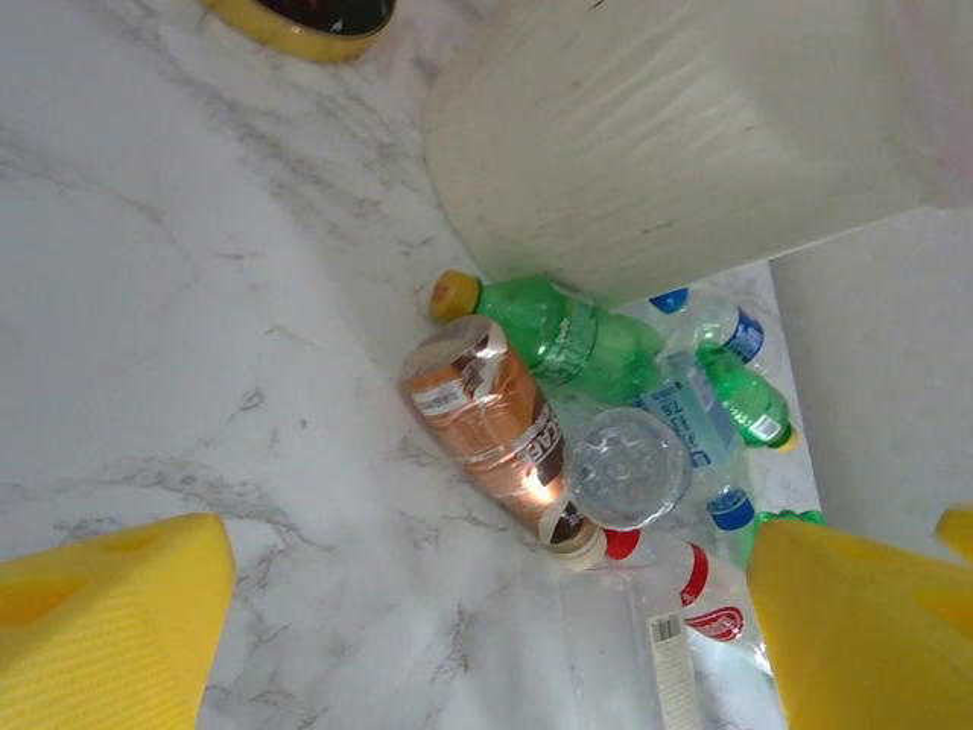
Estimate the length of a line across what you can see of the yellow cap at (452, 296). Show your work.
True span ≈ 2.6 cm
Endpoints: (434, 291), (476, 304)
Apparent span = sqrt((476 - 434)^2 + (304 - 291)^2) = 44 px
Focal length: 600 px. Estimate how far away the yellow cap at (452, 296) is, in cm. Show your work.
Distance from the camera = focal length * true span / apparent span = 600 * 2.6 / 44 = 35.5 cm
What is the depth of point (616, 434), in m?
0.31
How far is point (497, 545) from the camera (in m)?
0.34
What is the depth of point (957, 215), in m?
0.67
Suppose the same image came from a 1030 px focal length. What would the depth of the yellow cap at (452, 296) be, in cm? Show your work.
Distance from the camera = focal length * true span / apparent span = 1030 * 2.6 / 44 = 60.9 cm
